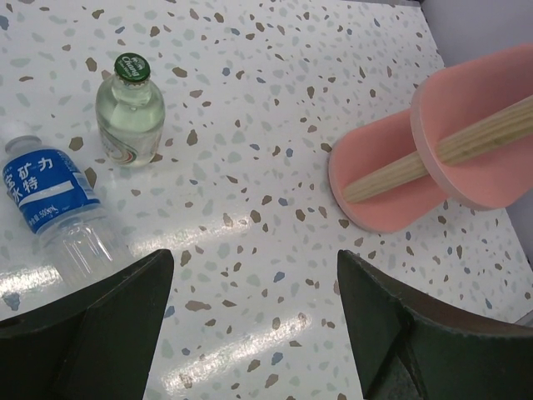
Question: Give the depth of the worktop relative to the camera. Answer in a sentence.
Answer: Looking through the camera, the worktop is about 48.7 cm away.

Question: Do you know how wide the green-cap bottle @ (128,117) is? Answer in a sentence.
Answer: The real-world width of the green-cap bottle @ (128,117) is close to 6.1 cm.

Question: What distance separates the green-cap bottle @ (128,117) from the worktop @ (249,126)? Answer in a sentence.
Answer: The green-cap bottle @ (128,117) and the worktop sit about 21.9 cm from each other.

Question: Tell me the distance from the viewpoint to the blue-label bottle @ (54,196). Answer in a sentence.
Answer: From the viewpoint of this photo, the blue-label bottle @ (54,196) is 30.7 cm away.

